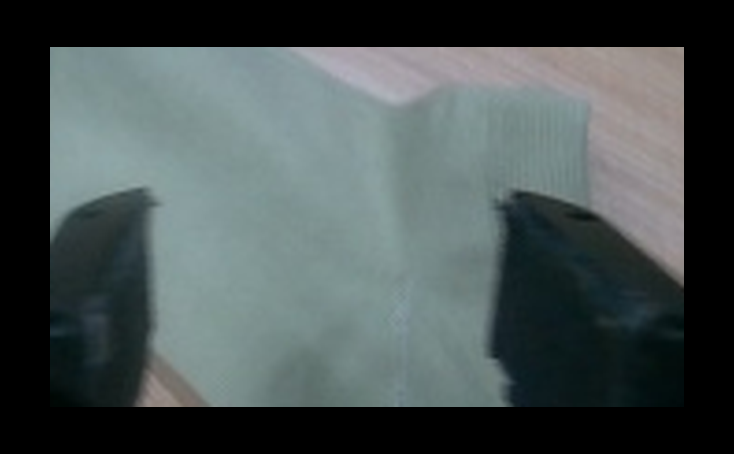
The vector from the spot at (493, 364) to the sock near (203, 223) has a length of 7 cm.
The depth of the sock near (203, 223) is 17 cm.
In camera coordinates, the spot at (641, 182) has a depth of 18 cm.
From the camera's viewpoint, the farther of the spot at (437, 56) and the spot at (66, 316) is the spot at (437, 56).
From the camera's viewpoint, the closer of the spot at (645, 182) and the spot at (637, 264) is the spot at (637, 264).
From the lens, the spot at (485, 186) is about 17 cm away.
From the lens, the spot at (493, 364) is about 15 cm away.
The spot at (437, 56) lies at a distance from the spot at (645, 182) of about 5 cm.
